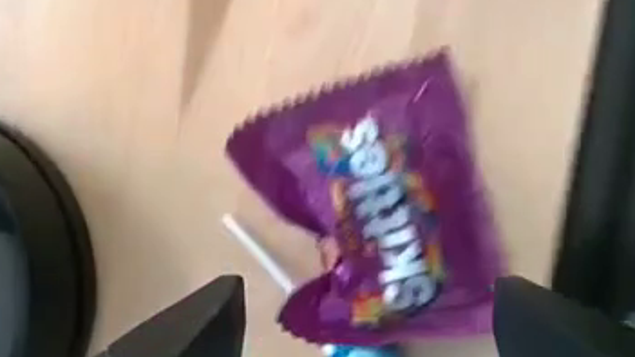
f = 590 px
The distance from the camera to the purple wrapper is eighteen centimetres.
